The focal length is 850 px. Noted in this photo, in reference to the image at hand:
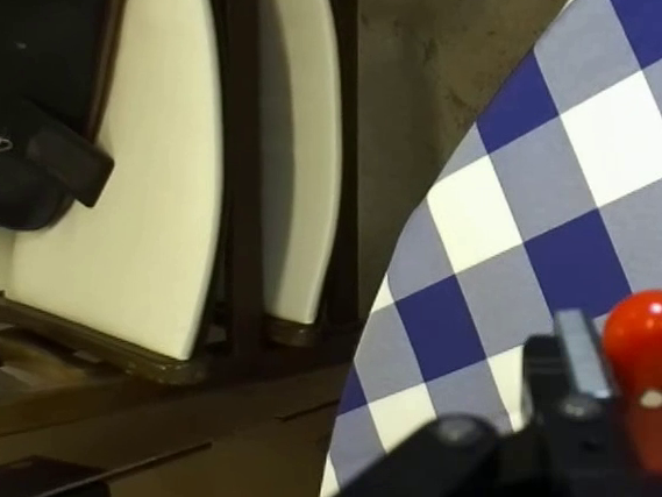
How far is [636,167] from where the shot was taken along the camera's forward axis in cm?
34.3

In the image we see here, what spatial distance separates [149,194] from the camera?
0.929 metres

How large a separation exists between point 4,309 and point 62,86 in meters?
0.319

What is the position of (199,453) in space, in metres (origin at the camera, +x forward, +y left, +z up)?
(1.060, 0.154, -0.247)

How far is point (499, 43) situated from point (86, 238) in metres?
0.745

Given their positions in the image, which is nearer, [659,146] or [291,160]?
[659,146]

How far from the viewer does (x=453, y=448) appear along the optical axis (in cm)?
11.3

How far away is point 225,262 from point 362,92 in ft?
2.457

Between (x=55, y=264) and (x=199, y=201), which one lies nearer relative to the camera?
(x=199, y=201)

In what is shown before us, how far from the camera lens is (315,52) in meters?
1.021

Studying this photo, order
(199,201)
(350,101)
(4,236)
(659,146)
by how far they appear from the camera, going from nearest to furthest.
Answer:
(659,146)
(199,201)
(350,101)
(4,236)

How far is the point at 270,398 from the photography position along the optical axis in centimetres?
117.9

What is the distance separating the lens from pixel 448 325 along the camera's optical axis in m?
0.419

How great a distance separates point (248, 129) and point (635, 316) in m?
0.843

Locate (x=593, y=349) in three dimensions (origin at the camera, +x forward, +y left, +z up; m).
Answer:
(0.145, -0.046, -0.018)

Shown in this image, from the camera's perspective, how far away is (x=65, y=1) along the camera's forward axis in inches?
36.84

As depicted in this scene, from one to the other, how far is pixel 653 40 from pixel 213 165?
0.568 m

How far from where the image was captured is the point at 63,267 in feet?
3.500

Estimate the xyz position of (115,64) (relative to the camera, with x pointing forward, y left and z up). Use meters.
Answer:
(0.979, 0.226, 0.197)

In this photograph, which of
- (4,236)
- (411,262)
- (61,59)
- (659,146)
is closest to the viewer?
(659,146)

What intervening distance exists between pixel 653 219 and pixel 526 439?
24.2 centimetres

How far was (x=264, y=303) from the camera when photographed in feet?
3.343

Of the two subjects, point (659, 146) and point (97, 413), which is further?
point (97, 413)
